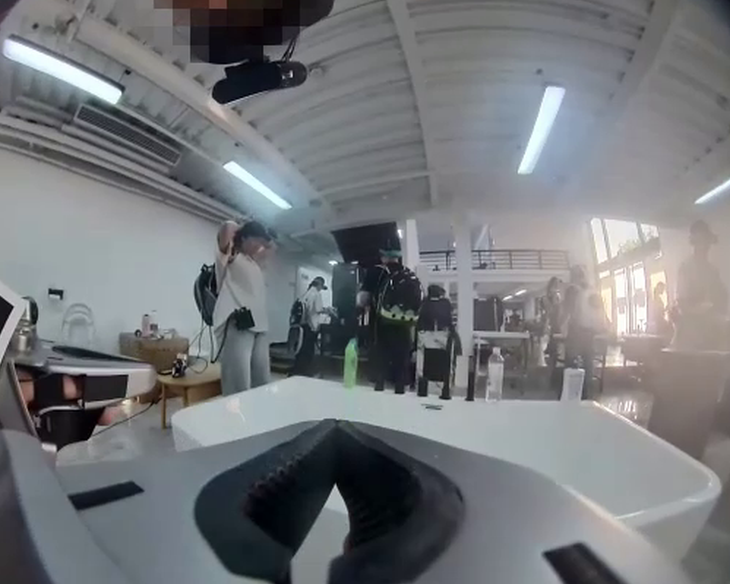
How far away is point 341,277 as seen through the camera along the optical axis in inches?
151.94

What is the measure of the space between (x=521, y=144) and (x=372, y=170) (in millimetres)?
1761

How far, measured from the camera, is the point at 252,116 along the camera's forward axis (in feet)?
5.489

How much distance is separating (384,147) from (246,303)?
7.201 ft

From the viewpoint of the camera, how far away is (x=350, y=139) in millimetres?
2145

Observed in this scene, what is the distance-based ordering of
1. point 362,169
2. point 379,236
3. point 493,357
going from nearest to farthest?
point 493,357 < point 362,169 < point 379,236

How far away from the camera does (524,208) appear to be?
112.36 inches

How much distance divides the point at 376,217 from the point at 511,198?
2.071 meters

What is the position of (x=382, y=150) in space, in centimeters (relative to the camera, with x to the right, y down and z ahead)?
(22.3, -160.9, 230.9)

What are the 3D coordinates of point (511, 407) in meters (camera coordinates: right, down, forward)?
(0.577, 0.431, 0.715)

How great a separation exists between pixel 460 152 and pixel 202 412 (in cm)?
307.5

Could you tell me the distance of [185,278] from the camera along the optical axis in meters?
2.475

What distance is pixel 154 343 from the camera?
1517 mm

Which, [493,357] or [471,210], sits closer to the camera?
[493,357]

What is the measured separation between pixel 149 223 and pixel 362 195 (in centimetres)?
297.8

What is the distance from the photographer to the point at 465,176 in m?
2.663

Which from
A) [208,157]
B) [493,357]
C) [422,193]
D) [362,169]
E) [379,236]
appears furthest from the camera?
[379,236]

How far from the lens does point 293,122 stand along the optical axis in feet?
6.029

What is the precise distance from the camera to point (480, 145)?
2.103m

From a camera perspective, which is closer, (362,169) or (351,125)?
(351,125)

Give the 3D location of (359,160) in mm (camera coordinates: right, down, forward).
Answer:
(-45, -1585, 2474)

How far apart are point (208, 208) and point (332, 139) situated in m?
1.920

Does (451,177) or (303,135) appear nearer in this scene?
(303,135)
